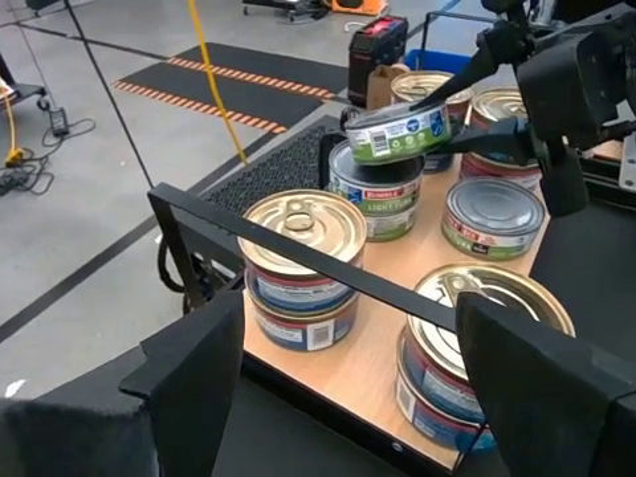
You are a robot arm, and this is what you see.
Q: Depth to the matching green can at [376, 196], please.
A: 0.37 meters.
Q: Give me the depth of the spot at [244, 151].
A: 2.17 meters.
Q: How much distance separates the camera from the spot at [186, 253]?
A: 0.27 meters.
Q: Work out how far the spot at [526, 35] is from the camera's viewpoint.
A: 0.29 meters.
